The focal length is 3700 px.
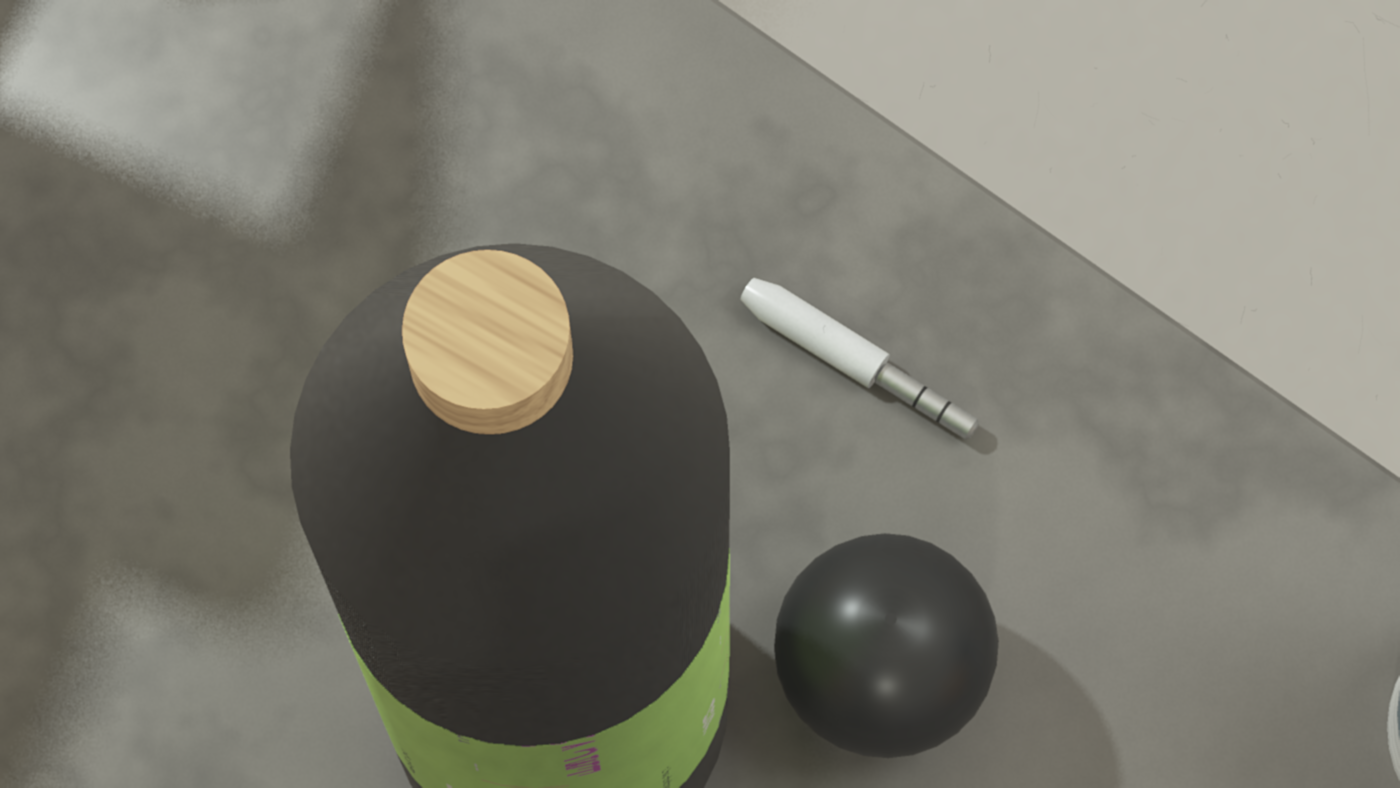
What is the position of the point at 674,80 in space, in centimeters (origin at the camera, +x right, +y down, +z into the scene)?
(-0.7, -8.6, 101.2)

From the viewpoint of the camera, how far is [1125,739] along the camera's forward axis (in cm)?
95.8

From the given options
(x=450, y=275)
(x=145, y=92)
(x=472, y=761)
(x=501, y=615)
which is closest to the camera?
(x=450, y=275)

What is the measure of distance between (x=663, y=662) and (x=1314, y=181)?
103.6cm

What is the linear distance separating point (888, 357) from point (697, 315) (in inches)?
2.08

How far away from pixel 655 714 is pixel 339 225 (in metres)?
0.236

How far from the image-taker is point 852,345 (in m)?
0.979

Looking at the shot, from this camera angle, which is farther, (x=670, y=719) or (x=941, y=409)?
(x=941, y=409)

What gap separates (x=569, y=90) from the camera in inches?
39.83

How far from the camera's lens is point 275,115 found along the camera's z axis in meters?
1.010

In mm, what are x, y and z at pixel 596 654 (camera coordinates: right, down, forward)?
(-21, 52, 733)

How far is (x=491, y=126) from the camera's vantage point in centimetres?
100.9

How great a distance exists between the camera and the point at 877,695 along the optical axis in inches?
35.83

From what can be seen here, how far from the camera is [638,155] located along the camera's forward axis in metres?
1.006

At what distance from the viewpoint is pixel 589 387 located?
0.692 meters

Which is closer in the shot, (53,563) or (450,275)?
(450,275)

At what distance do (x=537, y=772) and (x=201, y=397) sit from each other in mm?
204

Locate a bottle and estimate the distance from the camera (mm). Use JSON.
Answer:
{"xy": [525, 521], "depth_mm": 698}
